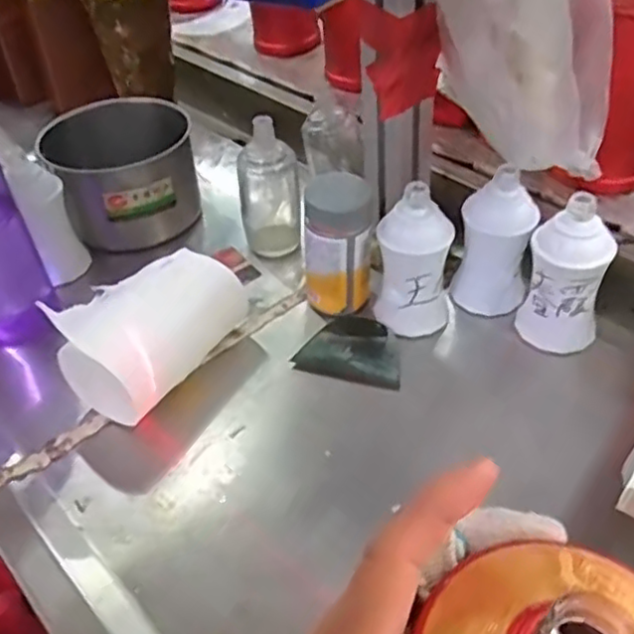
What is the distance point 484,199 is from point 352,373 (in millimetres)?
165

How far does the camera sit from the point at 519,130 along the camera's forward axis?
0.444 m

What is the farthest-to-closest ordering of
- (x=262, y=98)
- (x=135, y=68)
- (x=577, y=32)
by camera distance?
(x=262, y=98)
(x=135, y=68)
(x=577, y=32)

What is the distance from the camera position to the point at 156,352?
483mm

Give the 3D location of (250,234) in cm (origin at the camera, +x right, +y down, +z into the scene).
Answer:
(-6.1, -7.6, 62.2)

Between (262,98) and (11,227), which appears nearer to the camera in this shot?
(11,227)

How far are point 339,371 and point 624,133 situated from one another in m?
0.322

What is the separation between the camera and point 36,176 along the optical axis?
22.02 inches

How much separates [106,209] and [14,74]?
406mm

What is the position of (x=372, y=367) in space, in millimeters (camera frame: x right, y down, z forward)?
(41, 38, 508)

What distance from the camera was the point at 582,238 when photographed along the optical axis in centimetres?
46.2

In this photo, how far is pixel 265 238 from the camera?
621mm

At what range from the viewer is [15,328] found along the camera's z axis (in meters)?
0.573

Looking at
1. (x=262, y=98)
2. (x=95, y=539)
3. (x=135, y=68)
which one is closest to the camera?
(x=95, y=539)

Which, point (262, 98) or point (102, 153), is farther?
point (262, 98)

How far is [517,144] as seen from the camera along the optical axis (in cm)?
45.7

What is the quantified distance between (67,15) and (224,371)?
52.1cm

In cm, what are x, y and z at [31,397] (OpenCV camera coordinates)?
(-24.5, 6.9, 58.0)

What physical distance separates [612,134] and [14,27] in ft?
2.282

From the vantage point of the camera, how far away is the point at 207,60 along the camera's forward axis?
33.92 inches

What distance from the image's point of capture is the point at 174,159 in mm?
606

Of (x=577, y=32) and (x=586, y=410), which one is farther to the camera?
(x=586, y=410)

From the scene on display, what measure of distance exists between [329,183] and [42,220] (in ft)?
0.807
